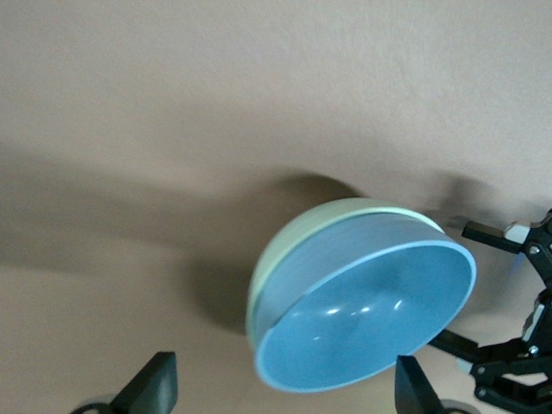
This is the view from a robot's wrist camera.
Query: I'm trying to aim at the green bowl at [297, 240] — tell me the sideways and up/down shift. In centimeters, please.
Result: 0.4 centimeters to the right / 5.6 centimeters up
Query: How much more forward travel do the fingers need to be level with the green bowl at [297, 240] in centimeters?
Result: roughly 3.4 centimeters
